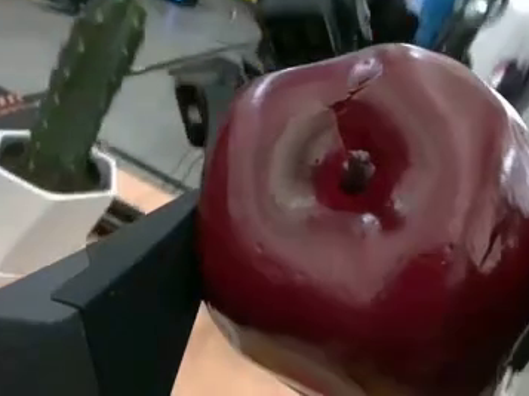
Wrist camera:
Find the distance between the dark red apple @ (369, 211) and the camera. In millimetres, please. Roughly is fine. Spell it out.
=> Eighty-three millimetres.
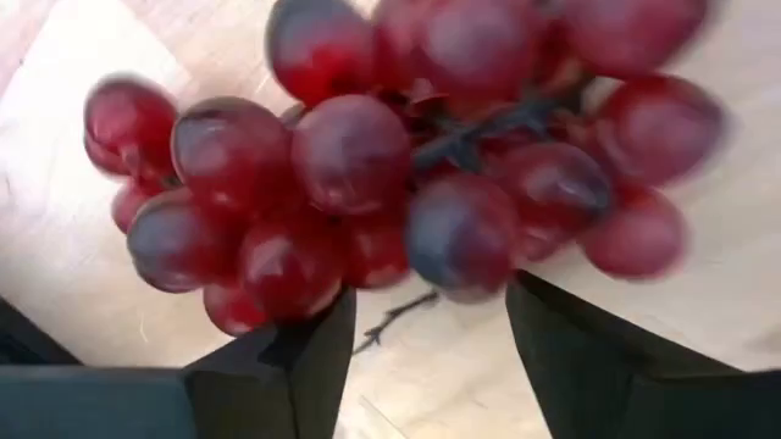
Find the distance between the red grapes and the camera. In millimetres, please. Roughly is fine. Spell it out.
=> Sixty-seven millimetres.
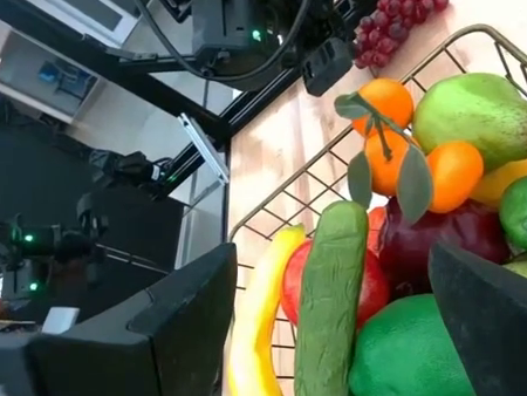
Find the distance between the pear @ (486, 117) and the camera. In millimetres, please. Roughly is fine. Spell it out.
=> Two hundred twenty-three millimetres.
